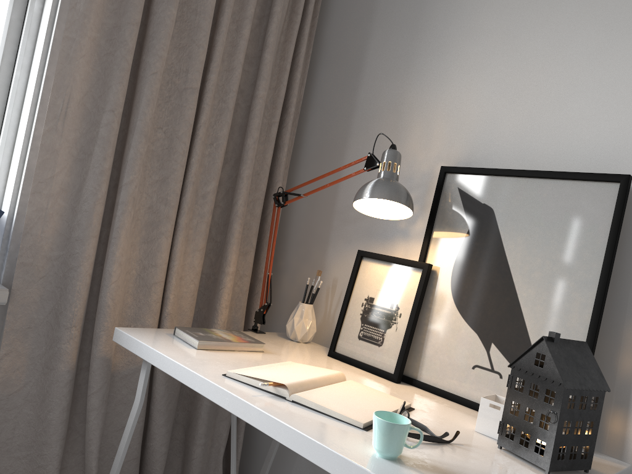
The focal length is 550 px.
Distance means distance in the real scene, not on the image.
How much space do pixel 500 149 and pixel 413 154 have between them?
0.29 meters

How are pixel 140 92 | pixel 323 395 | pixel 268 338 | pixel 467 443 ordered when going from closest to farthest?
pixel 467 443
pixel 323 395
pixel 140 92
pixel 268 338

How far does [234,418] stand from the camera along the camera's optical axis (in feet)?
5.14

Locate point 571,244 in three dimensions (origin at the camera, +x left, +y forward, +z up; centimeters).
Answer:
(-60, 128, -2)

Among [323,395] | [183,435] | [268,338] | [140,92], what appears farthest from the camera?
[183,435]

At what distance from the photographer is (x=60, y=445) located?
5.05 ft

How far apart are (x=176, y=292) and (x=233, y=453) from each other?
516 mm

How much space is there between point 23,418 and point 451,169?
1387 millimetres

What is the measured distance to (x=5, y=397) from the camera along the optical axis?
150 cm

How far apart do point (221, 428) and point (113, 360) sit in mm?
464

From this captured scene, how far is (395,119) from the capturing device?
1779 millimetres

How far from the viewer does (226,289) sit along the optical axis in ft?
5.94

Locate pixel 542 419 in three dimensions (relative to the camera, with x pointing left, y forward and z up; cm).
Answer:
(-47, 113, -38)

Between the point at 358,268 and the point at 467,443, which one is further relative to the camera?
the point at 358,268

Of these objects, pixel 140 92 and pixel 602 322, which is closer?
pixel 602 322

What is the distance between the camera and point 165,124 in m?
1.68

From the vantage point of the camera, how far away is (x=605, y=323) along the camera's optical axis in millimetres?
1258

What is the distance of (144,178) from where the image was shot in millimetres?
1655

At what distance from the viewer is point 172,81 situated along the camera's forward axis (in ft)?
5.54

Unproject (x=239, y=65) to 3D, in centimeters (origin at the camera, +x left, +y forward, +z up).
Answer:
(26, 183, 57)

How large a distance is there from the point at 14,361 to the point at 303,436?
0.98m

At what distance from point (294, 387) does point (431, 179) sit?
805 millimetres

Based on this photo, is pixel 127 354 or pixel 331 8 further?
pixel 331 8
